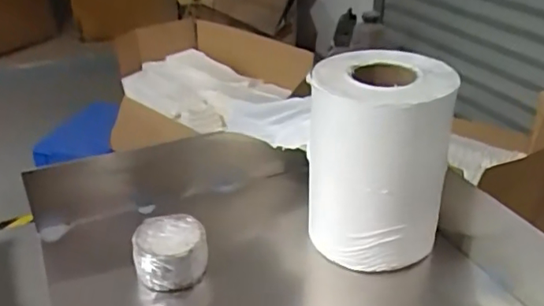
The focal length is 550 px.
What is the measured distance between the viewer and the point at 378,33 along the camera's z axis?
93.12 inches

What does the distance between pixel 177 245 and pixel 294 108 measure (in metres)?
0.270

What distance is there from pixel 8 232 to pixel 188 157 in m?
1.490

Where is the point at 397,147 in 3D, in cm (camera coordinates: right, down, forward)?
(13.5, -0.6, 59.8)

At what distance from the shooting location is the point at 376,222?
65.1 cm

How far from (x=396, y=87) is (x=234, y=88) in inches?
61.81

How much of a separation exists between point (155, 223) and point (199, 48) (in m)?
1.745

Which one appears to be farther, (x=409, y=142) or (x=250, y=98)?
(x=250, y=98)

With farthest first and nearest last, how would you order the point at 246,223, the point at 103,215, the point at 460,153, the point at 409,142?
the point at 460,153 > the point at 246,223 > the point at 103,215 > the point at 409,142

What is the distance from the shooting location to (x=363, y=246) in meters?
0.674

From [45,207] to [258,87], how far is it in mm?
1517

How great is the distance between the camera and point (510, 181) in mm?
1322

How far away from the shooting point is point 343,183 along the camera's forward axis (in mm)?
660

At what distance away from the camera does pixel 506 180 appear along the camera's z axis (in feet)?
4.307

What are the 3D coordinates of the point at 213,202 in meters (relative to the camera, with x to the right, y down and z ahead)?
(-0.090, 0.076, 0.853)

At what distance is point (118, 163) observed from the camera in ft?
2.682

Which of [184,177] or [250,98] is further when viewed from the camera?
[250,98]

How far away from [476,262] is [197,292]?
35.9 cm

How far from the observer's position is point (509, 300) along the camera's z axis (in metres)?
0.640

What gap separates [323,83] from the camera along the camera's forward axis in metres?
0.618

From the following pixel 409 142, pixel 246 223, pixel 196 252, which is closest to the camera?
pixel 409 142

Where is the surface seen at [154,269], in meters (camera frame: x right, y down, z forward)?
(-0.137, 0.135, 0.645)

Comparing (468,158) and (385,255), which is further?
(468,158)
